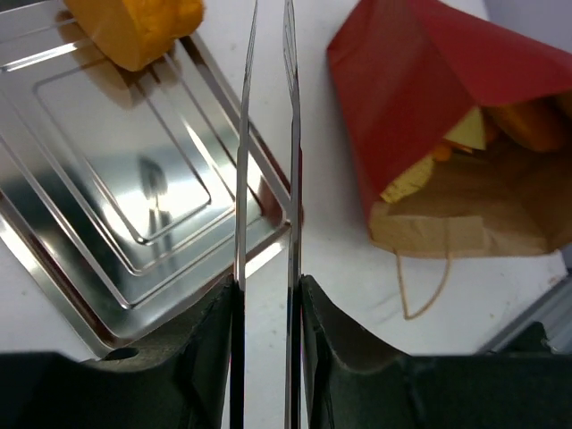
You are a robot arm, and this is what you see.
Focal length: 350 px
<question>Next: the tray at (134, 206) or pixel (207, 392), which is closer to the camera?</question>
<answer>pixel (207, 392)</answer>
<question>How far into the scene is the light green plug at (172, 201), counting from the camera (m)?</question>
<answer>no light green plug in this image</answer>
